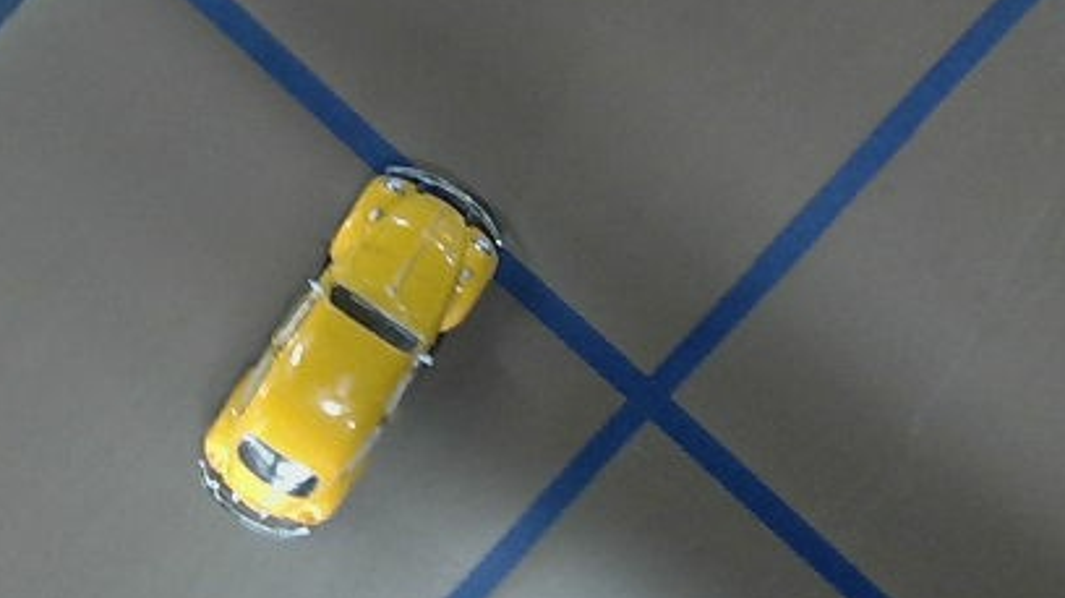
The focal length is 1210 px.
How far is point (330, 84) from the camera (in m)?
0.389
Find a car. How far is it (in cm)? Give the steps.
Pixel: (418, 244)
Edge pixels: (288, 313), (404, 388)
Span in pixels = sqrt((404 - 288)^2 + (388 - 313)^2) = 138 px
Real span ≈ 4.4 cm
Distance = focal length * real span / span in pixels = 1210 * 4.4 / 138 = 38.6 cm
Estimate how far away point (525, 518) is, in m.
0.409
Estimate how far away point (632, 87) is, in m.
0.391
